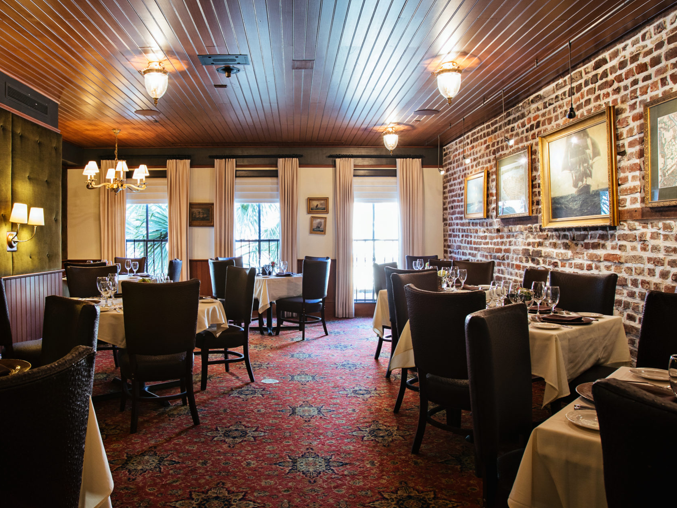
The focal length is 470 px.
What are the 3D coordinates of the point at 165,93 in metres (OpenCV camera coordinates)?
(-2.13, -1.96, 5.57)

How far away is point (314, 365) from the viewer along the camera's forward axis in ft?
16.8

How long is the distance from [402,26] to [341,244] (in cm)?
511

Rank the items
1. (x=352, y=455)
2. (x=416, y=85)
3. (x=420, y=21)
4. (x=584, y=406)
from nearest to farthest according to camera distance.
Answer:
(x=584, y=406) → (x=352, y=455) → (x=420, y=21) → (x=416, y=85)

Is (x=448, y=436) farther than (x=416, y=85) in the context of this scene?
No

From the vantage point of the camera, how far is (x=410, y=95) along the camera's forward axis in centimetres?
599

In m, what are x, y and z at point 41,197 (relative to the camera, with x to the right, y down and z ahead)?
(-3.66, -0.70, 5.45)

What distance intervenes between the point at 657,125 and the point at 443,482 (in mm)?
3178

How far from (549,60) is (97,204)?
758 cm

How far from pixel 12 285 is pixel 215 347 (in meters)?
2.73

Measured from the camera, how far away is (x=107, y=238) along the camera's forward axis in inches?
331

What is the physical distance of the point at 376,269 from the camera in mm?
6024

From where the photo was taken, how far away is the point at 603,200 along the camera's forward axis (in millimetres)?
4536

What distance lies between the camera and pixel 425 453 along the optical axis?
9.92 feet

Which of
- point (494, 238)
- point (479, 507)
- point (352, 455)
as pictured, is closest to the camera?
point (479, 507)

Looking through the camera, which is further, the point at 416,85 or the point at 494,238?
the point at 494,238

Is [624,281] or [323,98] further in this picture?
[323,98]

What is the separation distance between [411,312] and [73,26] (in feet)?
11.8

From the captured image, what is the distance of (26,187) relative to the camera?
5153 mm

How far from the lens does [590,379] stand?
10.1 feet

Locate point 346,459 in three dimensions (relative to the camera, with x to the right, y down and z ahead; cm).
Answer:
(4, 125, 288)

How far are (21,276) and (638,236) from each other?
20.3 ft

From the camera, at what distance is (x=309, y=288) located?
6.56 meters
